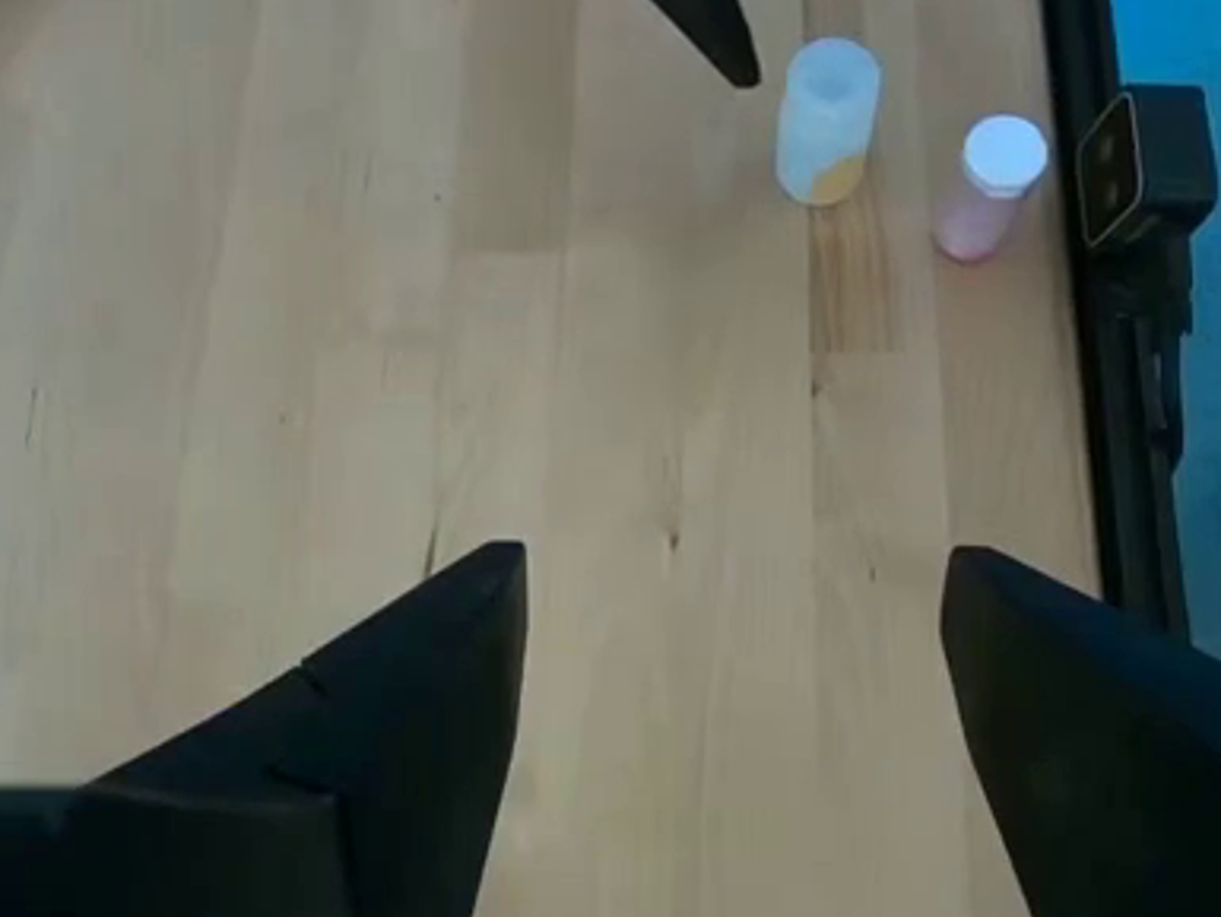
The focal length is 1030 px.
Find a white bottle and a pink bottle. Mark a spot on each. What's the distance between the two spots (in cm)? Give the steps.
White bottle: pixel (835, 71), depth ~ 34.6 cm
Pink bottle: pixel (1003, 160), depth ~ 33.0 cm
Offset across the image ~ 6.2 cm
Depth offset = 34.6 - 33.0 = 1.6 cm
Straight-line distance = sqrt(offset across the image**2 + depth offset**2) = sqrt(6.2**2 + 1.6**2) = 6.4 cm
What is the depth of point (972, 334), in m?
0.379
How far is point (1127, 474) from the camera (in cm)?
35.8
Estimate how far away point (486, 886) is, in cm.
33.5
